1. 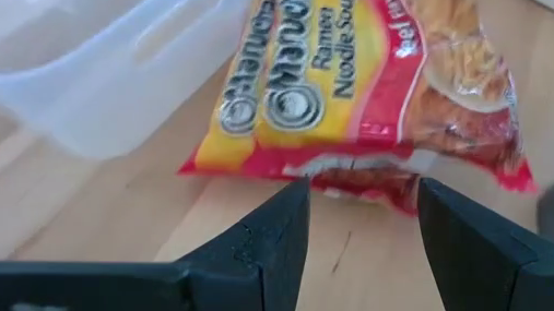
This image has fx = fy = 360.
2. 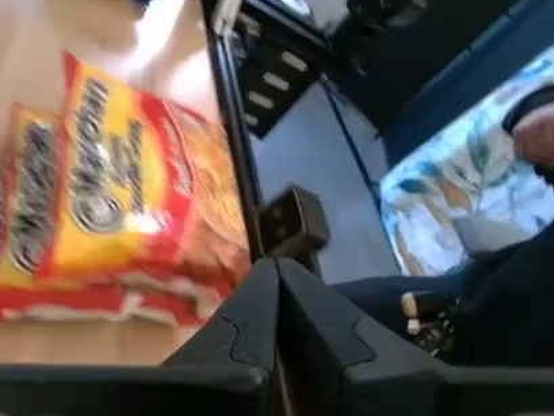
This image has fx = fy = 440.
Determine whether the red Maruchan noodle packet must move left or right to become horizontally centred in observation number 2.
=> right
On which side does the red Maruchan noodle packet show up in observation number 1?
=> right
